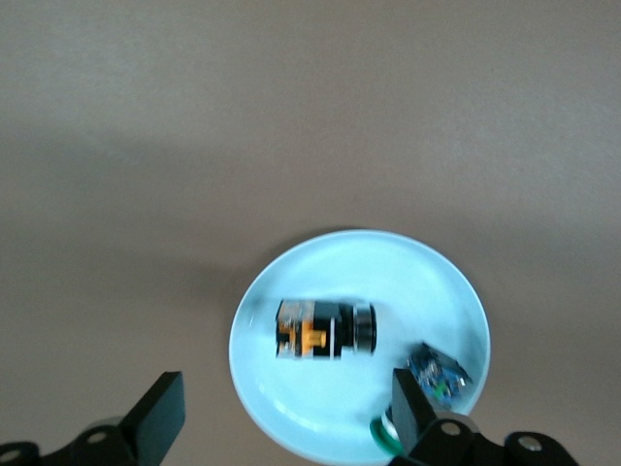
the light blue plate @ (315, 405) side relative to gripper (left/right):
Right
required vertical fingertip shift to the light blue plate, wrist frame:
Down by 80 millimetres
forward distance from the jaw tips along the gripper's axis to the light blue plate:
122 millimetres
